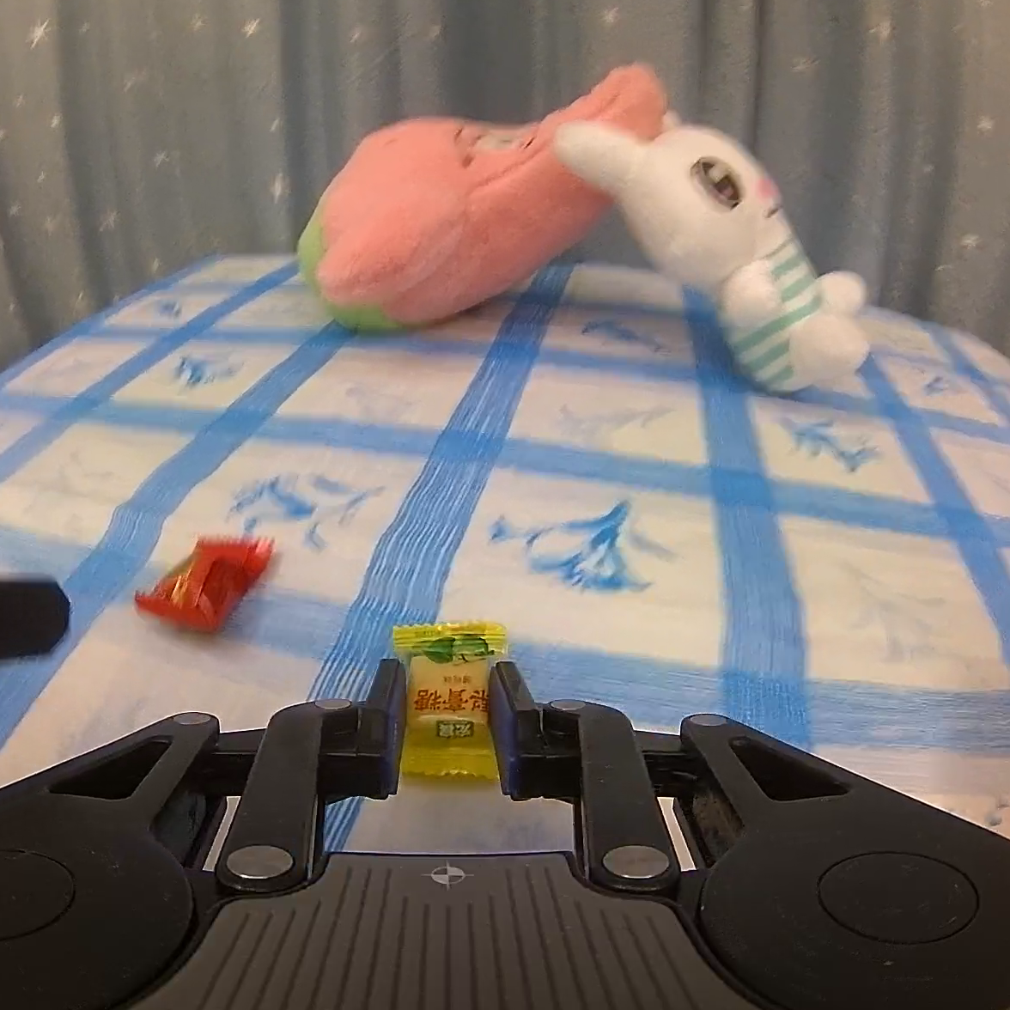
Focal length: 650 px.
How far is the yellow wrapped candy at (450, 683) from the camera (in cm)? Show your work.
Real size: about 3.7 cm
Opposite edges: (450, 623), (450, 781)
Size in the image = 781 - 623 = 158 px
Distance from the camera = focal length * real size / size in the image = 650 * 3.7 / 158 = 15.2 cm
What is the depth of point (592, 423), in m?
0.292
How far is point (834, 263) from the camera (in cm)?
46.1
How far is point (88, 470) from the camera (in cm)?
27.6
